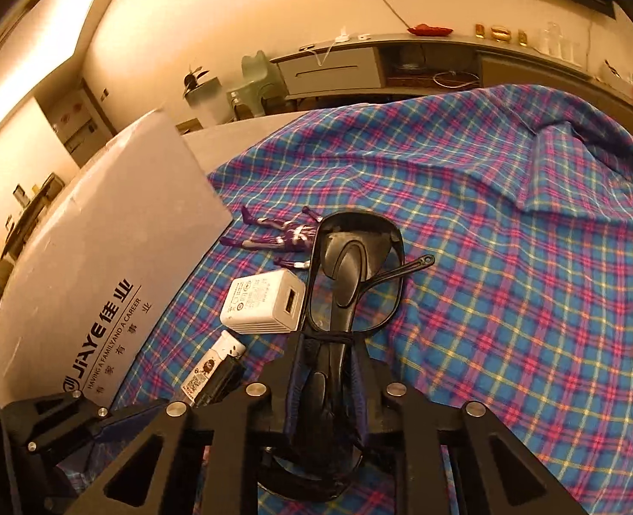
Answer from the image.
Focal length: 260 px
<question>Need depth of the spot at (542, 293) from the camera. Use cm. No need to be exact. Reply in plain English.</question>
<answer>The spot at (542, 293) appears at a camera distance of 11 cm.</answer>
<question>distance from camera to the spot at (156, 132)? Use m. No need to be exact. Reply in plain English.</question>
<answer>Seen from the camera, the spot at (156, 132) lies at a depth of 0.14 m.</answer>
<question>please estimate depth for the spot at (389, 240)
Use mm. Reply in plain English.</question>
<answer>Along the camera's viewing axis, the spot at (389, 240) is 130 mm out.</answer>
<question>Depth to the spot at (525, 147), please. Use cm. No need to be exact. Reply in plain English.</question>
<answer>The spot at (525, 147) appears at a camera distance of 18 cm.</answer>
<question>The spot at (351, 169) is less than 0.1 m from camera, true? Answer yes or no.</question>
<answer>no</answer>
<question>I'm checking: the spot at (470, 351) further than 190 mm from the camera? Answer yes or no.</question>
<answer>no</answer>
